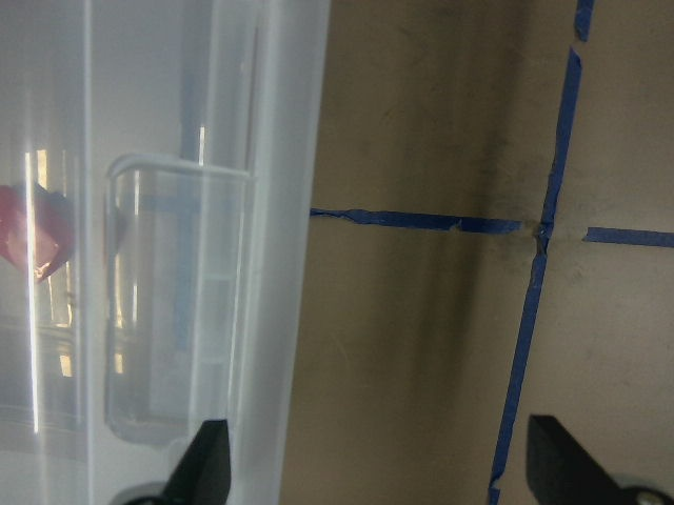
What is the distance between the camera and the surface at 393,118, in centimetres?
Roughly 30.4cm
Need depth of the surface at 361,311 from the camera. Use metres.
Roughly 0.335m
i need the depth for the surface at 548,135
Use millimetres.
Roughly 310mm
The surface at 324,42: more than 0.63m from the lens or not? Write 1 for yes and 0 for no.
0
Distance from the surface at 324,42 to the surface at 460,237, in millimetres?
Roughly 150mm
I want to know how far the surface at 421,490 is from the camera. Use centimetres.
Roughly 37.2cm
